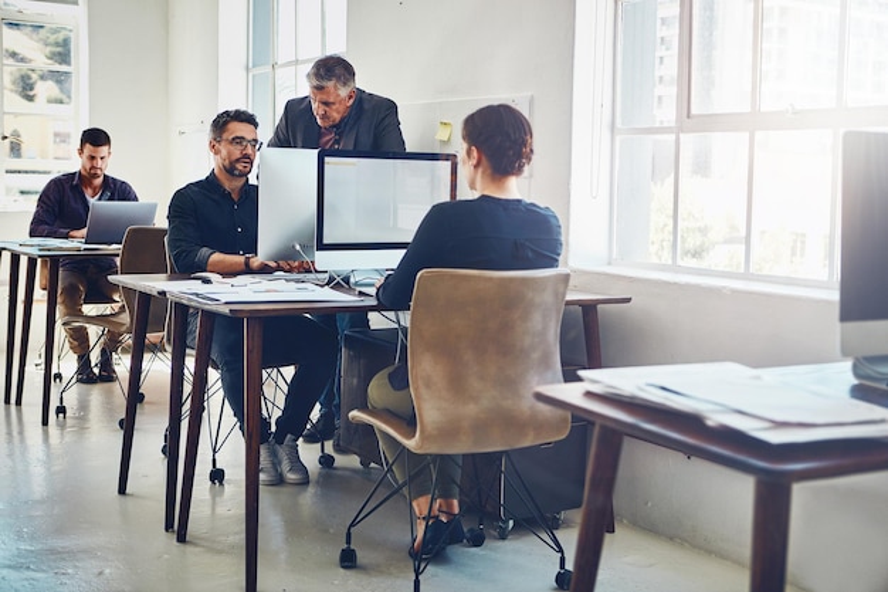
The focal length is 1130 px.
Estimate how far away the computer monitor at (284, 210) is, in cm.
353.9
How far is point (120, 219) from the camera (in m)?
5.215
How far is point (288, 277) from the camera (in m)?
3.637
